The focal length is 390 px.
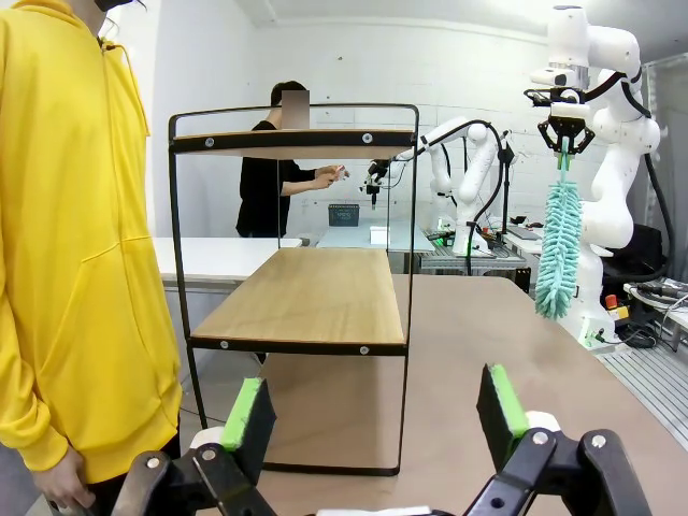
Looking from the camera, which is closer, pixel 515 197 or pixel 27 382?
pixel 27 382

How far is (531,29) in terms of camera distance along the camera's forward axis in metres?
2.928

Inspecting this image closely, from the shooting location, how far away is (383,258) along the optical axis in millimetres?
627

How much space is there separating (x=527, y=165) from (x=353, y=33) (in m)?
2.096

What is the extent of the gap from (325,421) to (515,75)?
12.713ft

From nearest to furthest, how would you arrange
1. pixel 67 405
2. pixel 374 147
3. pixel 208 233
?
pixel 374 147 < pixel 67 405 < pixel 208 233

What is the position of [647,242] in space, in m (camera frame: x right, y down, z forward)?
(1.944, -0.232, 2.026)

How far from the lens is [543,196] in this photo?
11.459ft

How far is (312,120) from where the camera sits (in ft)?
10.989

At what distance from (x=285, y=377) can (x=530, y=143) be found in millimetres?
3674

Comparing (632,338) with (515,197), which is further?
(515,197)

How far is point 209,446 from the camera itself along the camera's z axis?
103 millimetres

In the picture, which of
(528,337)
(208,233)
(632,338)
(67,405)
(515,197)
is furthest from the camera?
(515,197)

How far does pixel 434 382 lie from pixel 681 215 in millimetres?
3436

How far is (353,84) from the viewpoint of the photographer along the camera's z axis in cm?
326.9

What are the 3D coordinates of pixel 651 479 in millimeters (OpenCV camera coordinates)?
(347, 234, 307)

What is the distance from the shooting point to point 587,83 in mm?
576

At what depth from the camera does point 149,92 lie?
1.568 meters

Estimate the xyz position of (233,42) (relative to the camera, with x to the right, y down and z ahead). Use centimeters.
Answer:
(-95.5, -190.5, 264.6)

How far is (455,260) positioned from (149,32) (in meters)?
2.011

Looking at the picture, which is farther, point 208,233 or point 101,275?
point 208,233

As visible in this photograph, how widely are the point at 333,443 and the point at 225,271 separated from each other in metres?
0.830

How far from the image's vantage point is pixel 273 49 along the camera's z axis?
317.2cm
